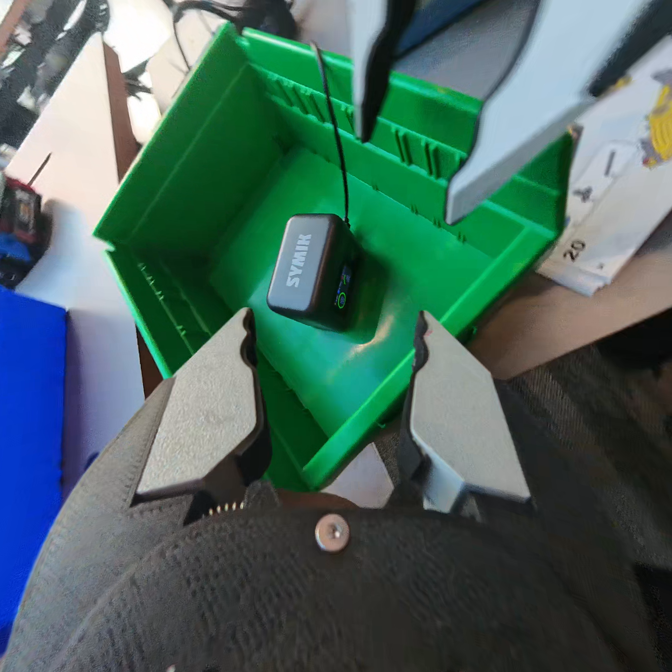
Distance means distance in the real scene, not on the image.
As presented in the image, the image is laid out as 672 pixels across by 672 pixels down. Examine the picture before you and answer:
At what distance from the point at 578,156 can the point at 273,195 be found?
262 mm

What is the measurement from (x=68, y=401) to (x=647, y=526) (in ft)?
3.422

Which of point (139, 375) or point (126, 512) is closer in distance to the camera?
point (126, 512)

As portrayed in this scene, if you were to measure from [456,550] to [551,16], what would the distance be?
0.112 meters

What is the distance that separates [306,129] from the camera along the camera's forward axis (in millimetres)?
260

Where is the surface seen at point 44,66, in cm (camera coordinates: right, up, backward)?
(-152.0, 140.8, -147.2)

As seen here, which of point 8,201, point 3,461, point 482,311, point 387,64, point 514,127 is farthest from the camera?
point 8,201

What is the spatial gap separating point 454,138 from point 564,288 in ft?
0.382

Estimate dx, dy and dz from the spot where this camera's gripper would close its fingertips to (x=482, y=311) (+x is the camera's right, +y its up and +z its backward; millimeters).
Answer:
(80, -2, -1)

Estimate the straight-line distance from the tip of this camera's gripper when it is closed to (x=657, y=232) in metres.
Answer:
0.193

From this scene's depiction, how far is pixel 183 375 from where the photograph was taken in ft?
0.295

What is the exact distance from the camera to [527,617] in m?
0.041

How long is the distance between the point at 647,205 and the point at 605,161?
0.037 m

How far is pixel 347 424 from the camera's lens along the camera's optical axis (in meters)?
0.173

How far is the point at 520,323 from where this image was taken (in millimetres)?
187

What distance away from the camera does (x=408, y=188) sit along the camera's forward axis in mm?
210

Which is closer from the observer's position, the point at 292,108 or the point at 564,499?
the point at 564,499

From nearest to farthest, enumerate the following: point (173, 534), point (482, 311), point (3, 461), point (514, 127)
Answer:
point (173, 534) → point (514, 127) → point (482, 311) → point (3, 461)

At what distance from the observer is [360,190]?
0.854ft

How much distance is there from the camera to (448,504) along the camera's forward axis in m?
0.065

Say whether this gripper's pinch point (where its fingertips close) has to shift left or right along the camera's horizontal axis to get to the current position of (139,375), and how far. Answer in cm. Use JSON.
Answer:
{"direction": "left", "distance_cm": 15.9}

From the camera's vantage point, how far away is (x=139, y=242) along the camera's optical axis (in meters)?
0.285

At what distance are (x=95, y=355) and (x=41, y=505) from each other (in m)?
0.128

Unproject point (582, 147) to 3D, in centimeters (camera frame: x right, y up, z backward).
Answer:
(15.9, 12.1, -18.1)

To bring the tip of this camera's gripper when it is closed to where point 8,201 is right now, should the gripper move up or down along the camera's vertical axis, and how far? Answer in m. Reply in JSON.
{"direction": "up", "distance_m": 0.160}

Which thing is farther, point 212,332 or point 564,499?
point 212,332

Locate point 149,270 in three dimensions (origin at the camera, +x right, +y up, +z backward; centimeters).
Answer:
(-17.2, 6.1, -26.0)
